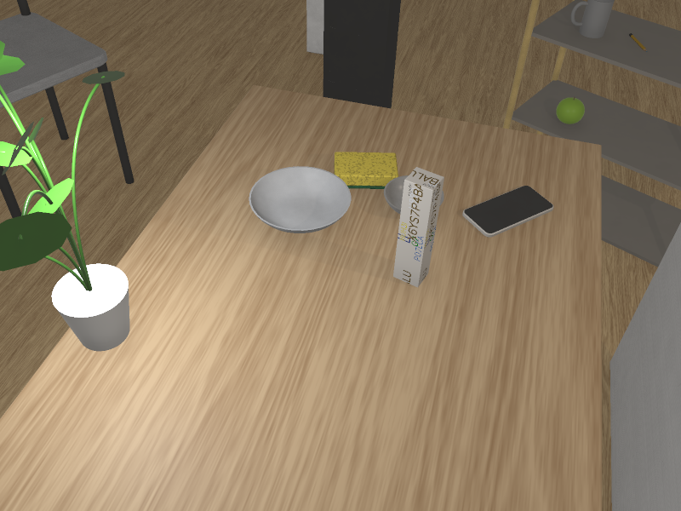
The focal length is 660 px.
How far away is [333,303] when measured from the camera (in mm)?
989

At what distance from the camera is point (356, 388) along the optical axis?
88.1 centimetres

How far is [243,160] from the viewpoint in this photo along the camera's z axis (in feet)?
4.075

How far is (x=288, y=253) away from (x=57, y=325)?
987 millimetres

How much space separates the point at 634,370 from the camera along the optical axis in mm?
1492

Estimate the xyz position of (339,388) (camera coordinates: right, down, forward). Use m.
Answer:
(-0.002, 0.177, 0.880)

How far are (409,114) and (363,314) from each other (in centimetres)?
56.0

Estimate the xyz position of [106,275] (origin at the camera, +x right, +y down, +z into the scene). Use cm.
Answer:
(-31.7, 2.7, 89.7)

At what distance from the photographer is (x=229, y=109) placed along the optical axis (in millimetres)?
2555

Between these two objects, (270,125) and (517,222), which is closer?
(517,222)

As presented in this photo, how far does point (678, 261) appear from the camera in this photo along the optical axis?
1.353 m

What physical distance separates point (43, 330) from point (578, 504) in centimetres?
144.8

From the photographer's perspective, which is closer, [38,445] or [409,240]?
[38,445]

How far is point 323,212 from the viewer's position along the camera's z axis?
3.719 ft

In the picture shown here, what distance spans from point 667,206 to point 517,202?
4.189 feet

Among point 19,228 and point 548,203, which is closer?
point 19,228

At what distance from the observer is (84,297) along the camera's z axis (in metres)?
0.867

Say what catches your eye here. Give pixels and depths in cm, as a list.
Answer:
- bowl (300, 199): 115.7 cm
- phone (507, 210): 114.3 cm
- sponge (366, 169): 118.4 cm
- box (417, 226): 93.9 cm
